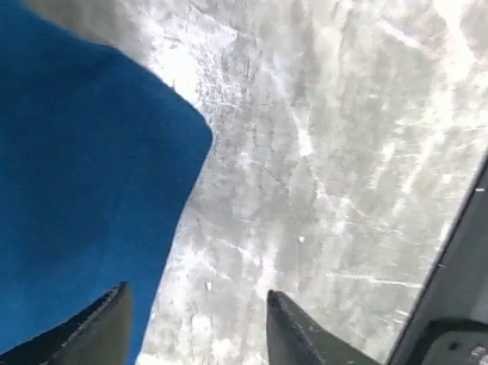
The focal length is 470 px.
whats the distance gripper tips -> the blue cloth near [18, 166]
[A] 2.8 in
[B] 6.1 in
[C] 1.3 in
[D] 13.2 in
A
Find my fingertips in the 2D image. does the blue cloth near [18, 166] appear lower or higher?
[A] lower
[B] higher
B
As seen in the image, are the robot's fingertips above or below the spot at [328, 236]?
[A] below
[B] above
A
